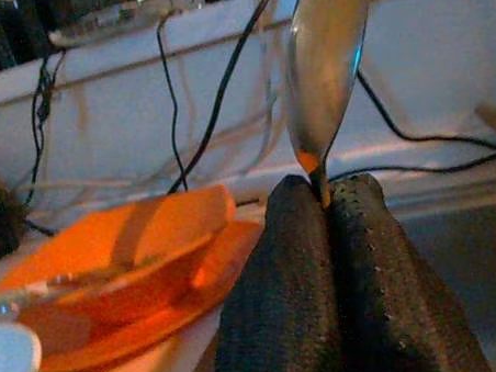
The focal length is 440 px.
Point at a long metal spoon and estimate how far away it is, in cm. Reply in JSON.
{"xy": [327, 35], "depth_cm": 10.3}
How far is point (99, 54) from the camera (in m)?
0.52
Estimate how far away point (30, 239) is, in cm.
60.6
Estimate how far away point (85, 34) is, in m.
0.48
